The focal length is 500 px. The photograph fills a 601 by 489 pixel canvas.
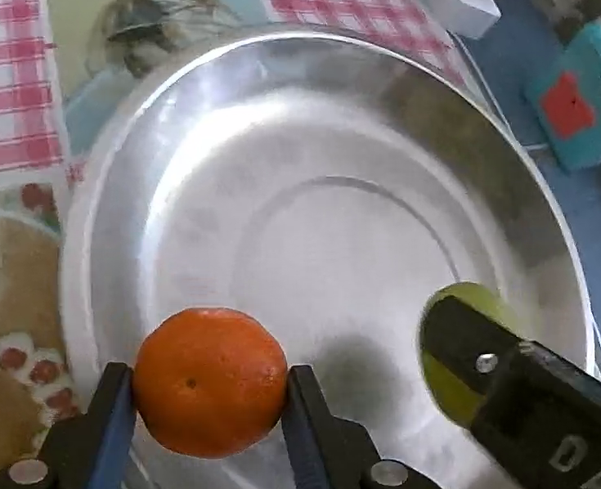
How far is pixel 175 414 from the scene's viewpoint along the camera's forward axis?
0.10 meters

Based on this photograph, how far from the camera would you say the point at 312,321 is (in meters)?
0.19

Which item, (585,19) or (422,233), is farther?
(585,19)

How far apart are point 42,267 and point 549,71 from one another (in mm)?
333

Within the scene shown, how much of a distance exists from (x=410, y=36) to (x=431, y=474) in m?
0.25

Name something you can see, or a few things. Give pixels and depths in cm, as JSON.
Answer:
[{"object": "large steel plate", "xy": [325, 127], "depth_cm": 22.7}, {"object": "orange mandarin", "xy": [210, 380], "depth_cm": 10.1}]

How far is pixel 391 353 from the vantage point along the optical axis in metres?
0.20

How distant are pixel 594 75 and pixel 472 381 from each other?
257 mm

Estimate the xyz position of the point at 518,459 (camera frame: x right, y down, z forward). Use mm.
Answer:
(38, 35, 74)

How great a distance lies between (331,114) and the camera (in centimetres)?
22.8

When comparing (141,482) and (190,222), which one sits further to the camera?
(190,222)

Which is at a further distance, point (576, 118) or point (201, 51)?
point (576, 118)

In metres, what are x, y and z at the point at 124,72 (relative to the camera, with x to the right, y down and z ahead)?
(-0.073, -0.074, 0.196)

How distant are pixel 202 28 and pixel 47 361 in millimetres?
168

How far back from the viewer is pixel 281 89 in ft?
0.69

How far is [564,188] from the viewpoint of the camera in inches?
12.37

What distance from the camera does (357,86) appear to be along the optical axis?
22.8 cm

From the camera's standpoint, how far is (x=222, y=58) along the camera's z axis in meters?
0.18
